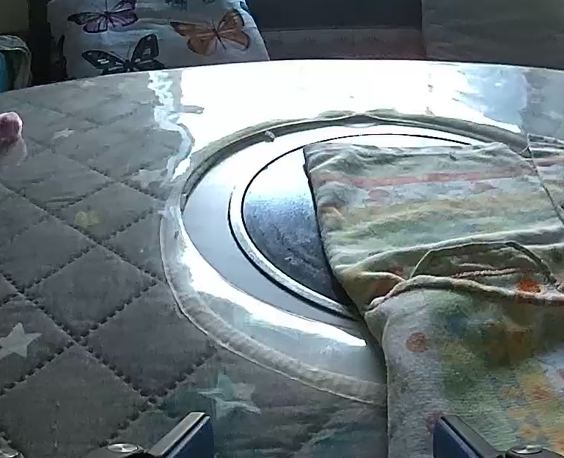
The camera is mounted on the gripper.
Of the surface at (486,416) and the surface at (356,44), the one sitting further away is the surface at (356,44).
The surface at (502,53) lies at roughly 178 centimeters from the camera.
From where the picture was taken, the surface at (218,74) is about 59 centimeters away.
In the depth comparison of the surface at (530,12) and the surface at (226,165), the closer one is the surface at (226,165).
